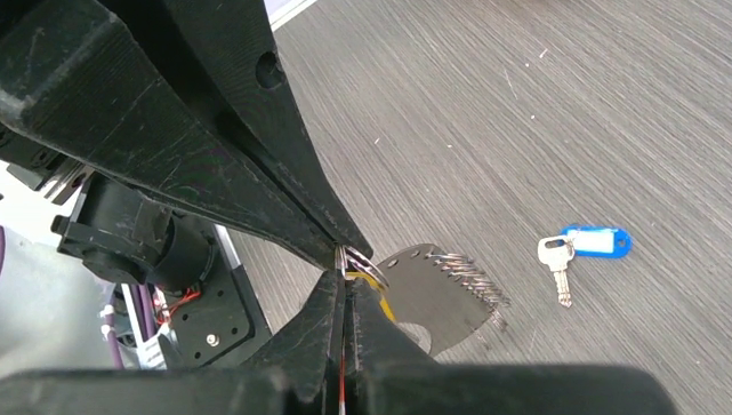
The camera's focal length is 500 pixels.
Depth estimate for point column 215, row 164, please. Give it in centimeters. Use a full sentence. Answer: Measured from the camera, point column 215, row 164 is 11.3cm away.
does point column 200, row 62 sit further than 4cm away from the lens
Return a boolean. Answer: true
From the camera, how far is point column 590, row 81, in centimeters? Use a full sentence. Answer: The depth of point column 590, row 81 is 42.1cm.
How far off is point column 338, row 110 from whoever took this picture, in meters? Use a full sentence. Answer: From the lens, point column 338, row 110 is about 0.500m away.
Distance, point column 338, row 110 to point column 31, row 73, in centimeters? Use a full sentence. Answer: Going straight from point column 338, row 110 to point column 31, row 73 covers 43.7cm.
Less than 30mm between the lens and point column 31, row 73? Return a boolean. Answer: false
